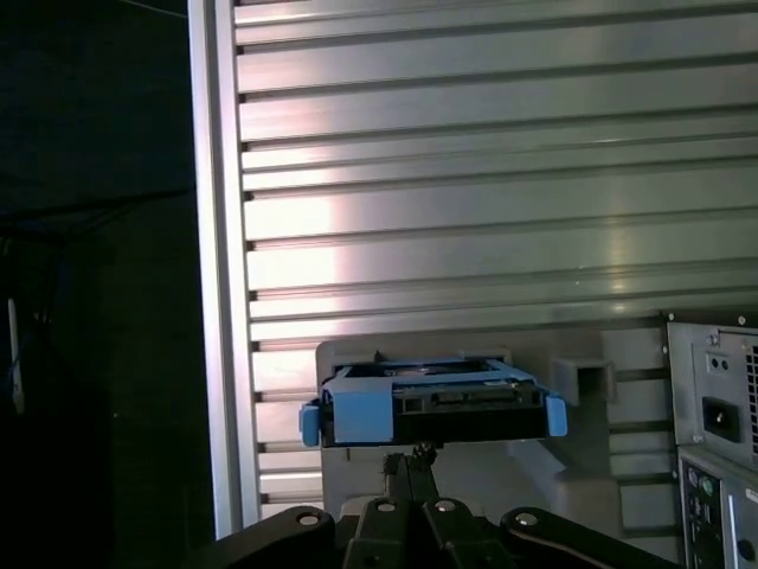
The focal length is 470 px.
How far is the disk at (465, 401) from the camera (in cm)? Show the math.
True span: about 11.1 cm
Edge pixels: (304, 406), (563, 399)
Span in the image = sqrt((563 - 304)^2 + (406 - 399)^2) = 259 px
Depth = focal length * true span / span in the image = 470 * 11.1 / 259 = 20.1 cm
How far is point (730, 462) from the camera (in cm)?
30.3
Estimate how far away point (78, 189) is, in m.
1.22
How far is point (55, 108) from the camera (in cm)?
123.3
